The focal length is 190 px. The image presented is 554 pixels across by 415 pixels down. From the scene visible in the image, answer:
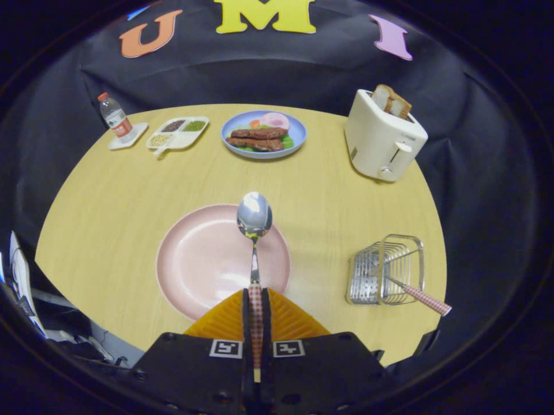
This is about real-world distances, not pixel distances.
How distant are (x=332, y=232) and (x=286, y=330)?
252mm

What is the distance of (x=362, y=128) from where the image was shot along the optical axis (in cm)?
33.5

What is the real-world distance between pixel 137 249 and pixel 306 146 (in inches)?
17.94

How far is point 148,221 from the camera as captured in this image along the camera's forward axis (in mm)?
297

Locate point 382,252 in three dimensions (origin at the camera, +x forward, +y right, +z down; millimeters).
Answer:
(192, 129, 61)

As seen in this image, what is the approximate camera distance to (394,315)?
0.218m

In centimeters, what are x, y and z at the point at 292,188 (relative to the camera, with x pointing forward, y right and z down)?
(36.0, 3.1, -4.2)

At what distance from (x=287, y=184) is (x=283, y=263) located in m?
0.180

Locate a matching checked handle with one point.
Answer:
(421, 297)

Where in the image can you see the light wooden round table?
[118, 214]

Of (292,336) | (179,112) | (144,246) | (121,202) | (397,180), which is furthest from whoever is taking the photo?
(179,112)

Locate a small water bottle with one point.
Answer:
[114, 117]

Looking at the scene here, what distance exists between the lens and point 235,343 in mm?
59

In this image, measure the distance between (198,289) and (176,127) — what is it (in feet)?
1.585

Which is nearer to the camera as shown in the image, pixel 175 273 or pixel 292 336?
pixel 292 336

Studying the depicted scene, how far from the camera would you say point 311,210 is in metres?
0.335

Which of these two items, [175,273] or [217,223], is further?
[217,223]

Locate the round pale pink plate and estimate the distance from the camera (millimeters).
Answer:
[193,259], 260 millimeters

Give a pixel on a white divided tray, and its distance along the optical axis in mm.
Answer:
(177, 133), 414 mm

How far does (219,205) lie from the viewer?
0.966 feet

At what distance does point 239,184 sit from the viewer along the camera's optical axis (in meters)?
0.360

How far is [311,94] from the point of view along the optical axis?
1.857ft

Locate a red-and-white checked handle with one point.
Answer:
(255, 313)
